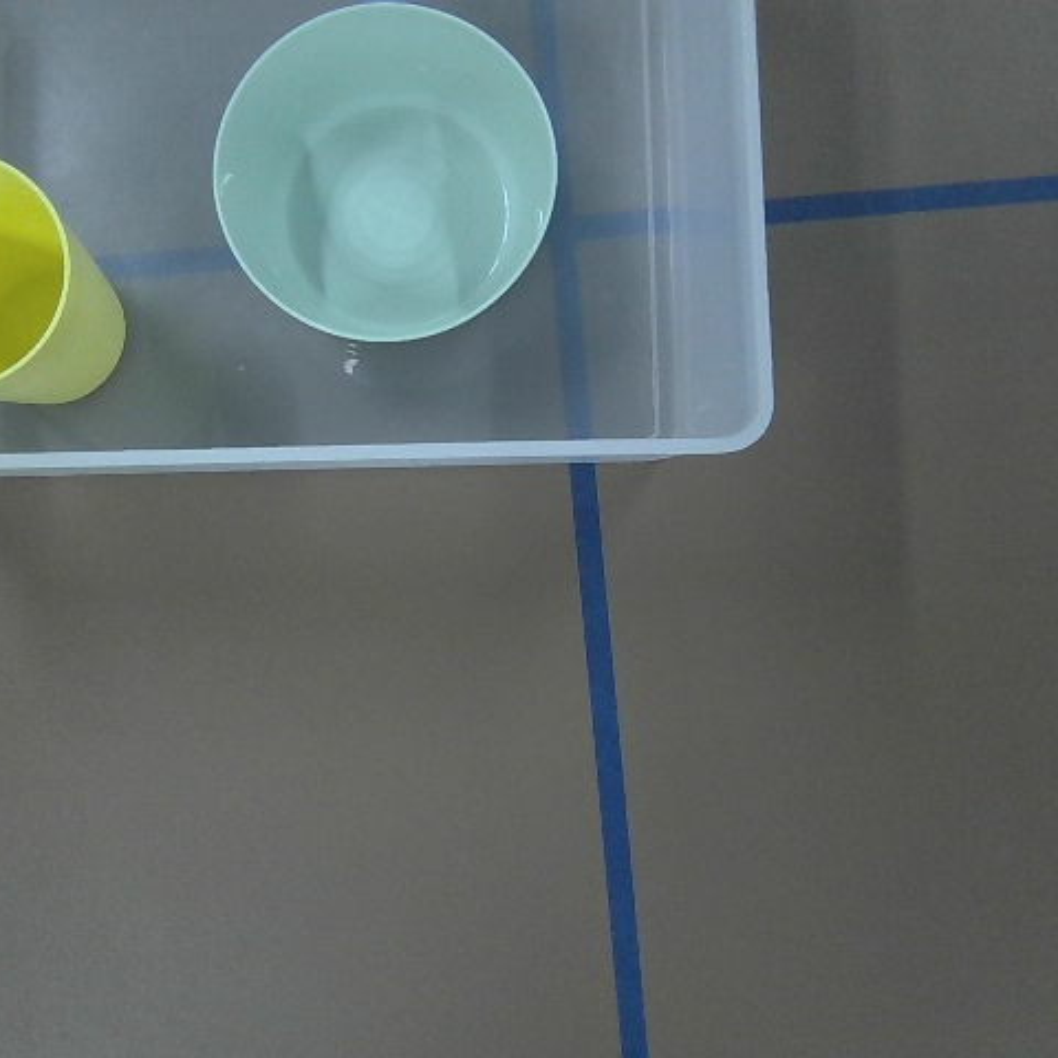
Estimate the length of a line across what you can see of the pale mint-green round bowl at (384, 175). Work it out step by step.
Actual size ≈ 12.1 cm
Opposite edges: (264, 293), (506, 51)
Size in the image = √((506 - 264)² + (293 - 51)²) = 342 px
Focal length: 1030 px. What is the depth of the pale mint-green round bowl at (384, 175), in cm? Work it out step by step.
Depth = focal length · actual size / size in the image = 1030 · 12.1 / 342 = 36.4 cm
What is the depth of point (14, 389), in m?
0.339
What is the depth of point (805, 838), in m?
0.392
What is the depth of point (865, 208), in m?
0.401
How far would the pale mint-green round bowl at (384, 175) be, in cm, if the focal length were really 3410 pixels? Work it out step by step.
Depth = focal length · actual size / size in the image = 3410 · 12.1 / 342 = 120.6 cm
